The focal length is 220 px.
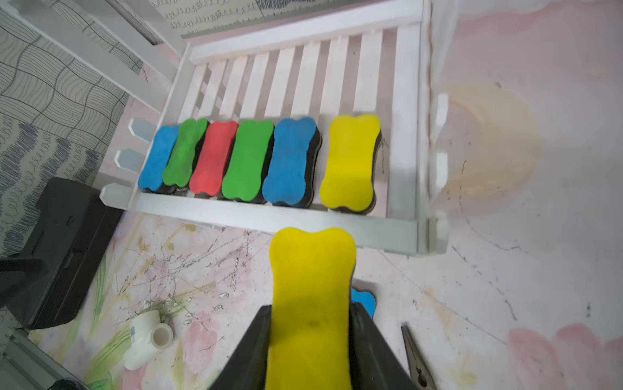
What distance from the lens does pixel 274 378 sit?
75 mm

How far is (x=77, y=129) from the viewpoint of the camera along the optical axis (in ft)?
1.741

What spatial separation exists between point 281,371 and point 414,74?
0.209 meters

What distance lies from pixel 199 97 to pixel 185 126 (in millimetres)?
63

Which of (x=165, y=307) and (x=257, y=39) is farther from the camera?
(x=165, y=307)

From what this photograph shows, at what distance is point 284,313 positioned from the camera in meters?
0.084

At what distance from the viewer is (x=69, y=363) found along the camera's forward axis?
392mm

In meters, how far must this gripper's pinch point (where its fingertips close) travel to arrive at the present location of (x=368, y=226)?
0.075

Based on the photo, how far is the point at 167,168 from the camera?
22.0cm

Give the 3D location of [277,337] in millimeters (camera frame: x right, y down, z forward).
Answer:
(-11, 51, 81)

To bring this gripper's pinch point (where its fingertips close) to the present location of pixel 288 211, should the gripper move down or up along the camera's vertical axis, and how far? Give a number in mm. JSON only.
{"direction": "up", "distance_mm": 36}

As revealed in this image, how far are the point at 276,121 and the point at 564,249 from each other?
31.5 centimetres

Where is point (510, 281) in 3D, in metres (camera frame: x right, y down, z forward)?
(0.211, 0.088, 0.227)

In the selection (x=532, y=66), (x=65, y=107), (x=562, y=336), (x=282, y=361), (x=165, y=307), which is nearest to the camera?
(x=282, y=361)

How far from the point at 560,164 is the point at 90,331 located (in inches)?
29.33

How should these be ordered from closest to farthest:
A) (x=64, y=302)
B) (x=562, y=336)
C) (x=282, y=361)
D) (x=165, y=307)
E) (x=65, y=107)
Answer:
(x=282, y=361) < (x=562, y=336) < (x=165, y=307) < (x=64, y=302) < (x=65, y=107)

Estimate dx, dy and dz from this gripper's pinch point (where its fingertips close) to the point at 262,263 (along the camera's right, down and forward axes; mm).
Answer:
(-69, 50, 227)

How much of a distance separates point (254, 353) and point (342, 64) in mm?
222

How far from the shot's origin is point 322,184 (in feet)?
0.527

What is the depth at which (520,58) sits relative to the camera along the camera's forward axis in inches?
11.24

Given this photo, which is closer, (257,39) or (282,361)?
(282,361)

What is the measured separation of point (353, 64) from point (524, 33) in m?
0.274

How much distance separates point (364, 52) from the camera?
0.207 meters

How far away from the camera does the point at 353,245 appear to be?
92 mm

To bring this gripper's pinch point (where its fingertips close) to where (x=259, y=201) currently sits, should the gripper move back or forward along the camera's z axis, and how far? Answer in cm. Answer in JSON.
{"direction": "forward", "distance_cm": 8.8}

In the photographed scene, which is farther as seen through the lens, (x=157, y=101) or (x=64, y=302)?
(x=64, y=302)

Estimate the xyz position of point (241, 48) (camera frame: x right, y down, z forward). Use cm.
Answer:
(-7.8, -15.6, 25.6)
